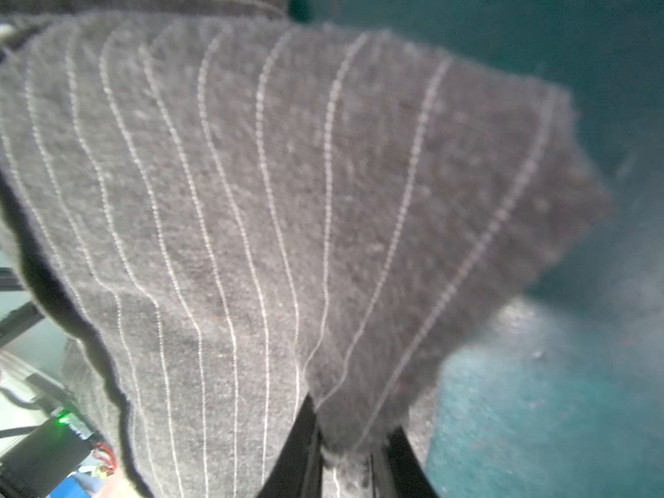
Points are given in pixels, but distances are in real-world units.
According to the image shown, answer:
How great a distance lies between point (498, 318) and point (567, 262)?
0.025 meters

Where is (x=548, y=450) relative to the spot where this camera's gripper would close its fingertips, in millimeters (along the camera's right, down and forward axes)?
(79, 21, 7)

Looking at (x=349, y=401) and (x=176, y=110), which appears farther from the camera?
(x=349, y=401)

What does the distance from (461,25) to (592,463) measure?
13.7cm

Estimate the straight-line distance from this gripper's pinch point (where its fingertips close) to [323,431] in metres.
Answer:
0.013

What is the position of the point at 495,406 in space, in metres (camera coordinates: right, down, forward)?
(0.060, 0.054, 0.104)

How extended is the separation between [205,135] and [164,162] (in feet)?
0.048

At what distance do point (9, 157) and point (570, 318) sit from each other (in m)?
0.167

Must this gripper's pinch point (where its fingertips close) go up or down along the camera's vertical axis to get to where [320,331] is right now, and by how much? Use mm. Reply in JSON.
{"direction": "up", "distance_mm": 24}

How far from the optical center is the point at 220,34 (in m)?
0.056

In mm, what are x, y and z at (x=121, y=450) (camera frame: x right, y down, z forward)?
(-117, 105, 159)

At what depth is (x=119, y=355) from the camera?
118 mm

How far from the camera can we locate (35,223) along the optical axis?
9.0 cm

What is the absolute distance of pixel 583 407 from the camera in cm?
9.0

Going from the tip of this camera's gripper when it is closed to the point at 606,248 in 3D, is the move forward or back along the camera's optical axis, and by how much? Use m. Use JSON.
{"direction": "back", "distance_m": 0.027}

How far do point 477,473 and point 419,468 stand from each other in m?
0.090

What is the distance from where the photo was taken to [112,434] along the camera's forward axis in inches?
6.29

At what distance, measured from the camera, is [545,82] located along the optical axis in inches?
2.37

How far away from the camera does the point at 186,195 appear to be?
2.84 inches

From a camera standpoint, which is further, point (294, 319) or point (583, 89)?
point (294, 319)

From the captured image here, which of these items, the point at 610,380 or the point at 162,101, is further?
the point at 610,380

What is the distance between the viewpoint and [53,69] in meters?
0.068

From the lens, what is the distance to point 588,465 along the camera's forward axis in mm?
98

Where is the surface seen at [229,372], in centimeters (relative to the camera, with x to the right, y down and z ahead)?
(-4.2, 4.7, 11.5)

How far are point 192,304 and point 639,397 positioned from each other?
14.0cm
